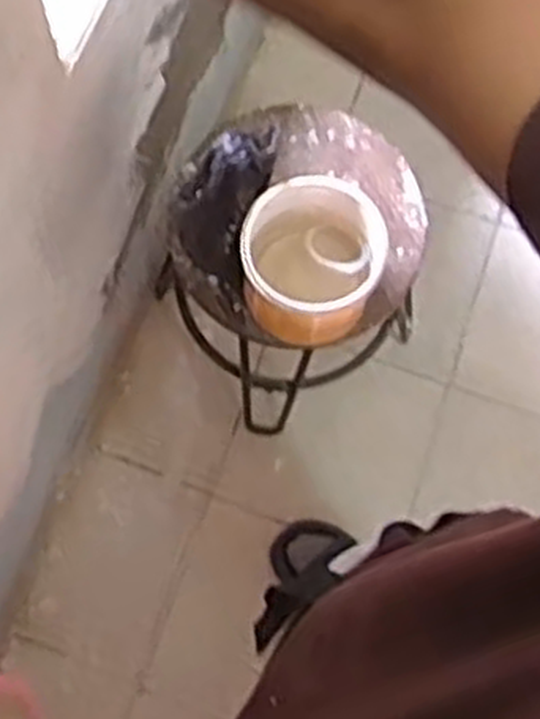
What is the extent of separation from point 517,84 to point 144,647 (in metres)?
1.416

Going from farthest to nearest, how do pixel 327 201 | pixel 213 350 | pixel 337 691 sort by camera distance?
pixel 213 350 → pixel 327 201 → pixel 337 691

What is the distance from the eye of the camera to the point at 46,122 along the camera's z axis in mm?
1013

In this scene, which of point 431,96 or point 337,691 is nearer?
point 431,96

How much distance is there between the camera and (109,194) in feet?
4.313

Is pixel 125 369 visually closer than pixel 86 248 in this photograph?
No

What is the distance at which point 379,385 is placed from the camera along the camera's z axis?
1.697 metres

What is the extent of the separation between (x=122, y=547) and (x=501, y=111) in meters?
1.394

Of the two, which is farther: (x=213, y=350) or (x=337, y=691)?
(x=213, y=350)

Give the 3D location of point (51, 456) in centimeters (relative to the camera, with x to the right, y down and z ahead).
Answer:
(-31.1, 13.6, 148.7)

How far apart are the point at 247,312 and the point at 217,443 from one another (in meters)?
0.464

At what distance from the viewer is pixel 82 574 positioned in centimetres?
161.6

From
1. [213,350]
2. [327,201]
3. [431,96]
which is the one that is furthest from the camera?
[213,350]

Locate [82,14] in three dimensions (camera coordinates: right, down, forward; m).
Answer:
(-0.191, -0.353, 1.027)

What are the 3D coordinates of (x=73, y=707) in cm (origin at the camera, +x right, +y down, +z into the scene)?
(-28.9, 50.1, 157.6)

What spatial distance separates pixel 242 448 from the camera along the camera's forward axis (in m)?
1.717

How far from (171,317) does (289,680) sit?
3.873ft

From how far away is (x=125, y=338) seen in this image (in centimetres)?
166.1

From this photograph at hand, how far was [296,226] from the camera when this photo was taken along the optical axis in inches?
47.90

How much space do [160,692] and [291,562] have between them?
27.0 cm

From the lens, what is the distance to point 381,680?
1.490ft

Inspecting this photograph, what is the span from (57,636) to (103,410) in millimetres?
342

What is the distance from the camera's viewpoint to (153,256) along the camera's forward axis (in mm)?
1672
